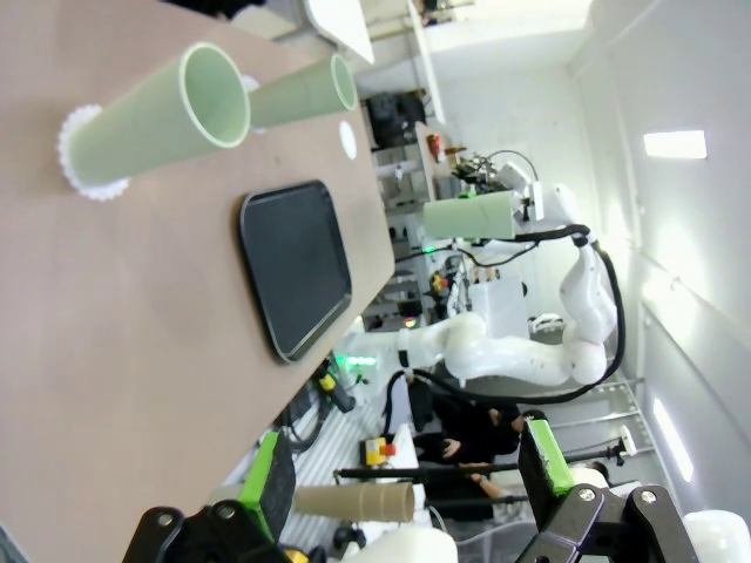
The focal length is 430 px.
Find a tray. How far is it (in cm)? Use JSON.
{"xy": [296, 269], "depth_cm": 70.6}
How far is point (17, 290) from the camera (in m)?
0.25
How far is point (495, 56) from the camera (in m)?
3.95
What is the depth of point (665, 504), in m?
0.07
